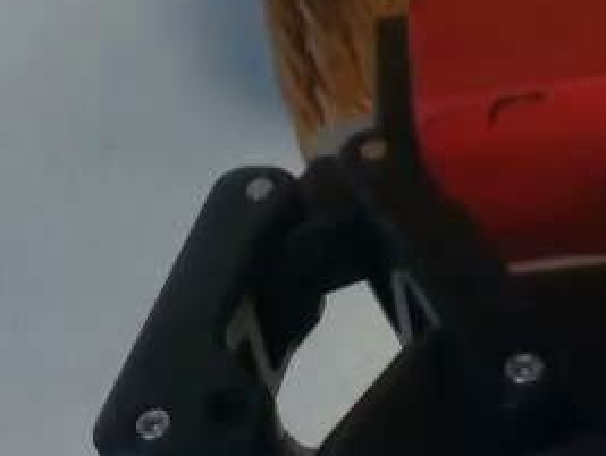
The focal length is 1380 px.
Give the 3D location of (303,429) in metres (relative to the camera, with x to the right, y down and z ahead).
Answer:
(0.000, 0.072, 0.493)

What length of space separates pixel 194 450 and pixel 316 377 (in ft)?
1.07

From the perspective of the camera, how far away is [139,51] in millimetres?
393

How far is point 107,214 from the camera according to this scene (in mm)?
430

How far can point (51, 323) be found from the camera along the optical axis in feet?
1.50

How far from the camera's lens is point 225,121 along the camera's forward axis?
1.339 ft

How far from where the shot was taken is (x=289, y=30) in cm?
31.4

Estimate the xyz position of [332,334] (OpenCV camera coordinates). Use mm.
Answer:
(10, 36, 465)

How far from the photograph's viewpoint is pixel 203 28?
1.273ft

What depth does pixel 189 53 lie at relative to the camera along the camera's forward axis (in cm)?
39.3

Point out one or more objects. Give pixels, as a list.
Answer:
- cube (573,76)

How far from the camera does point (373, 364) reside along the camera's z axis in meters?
0.47
